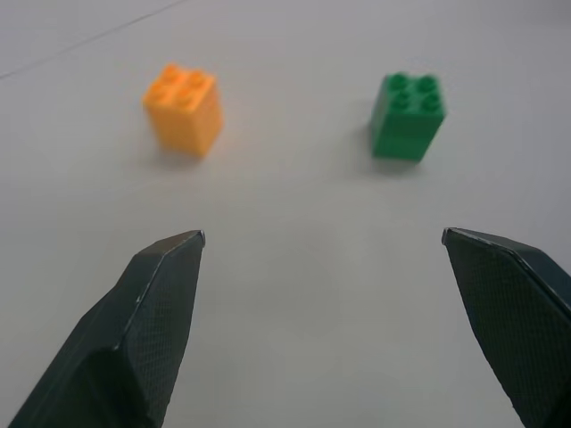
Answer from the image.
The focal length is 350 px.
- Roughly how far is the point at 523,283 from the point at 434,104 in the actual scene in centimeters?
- approximately 11.7 cm
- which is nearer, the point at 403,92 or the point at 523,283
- the point at 523,283
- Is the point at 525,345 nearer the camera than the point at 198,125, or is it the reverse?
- the point at 525,345
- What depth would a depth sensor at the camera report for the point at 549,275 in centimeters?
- approximately 6.7 cm
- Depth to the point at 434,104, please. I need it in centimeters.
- approximately 16.3 cm
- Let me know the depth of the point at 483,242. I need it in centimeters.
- approximately 8.2 cm
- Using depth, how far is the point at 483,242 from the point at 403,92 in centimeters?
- approximately 10.8 cm
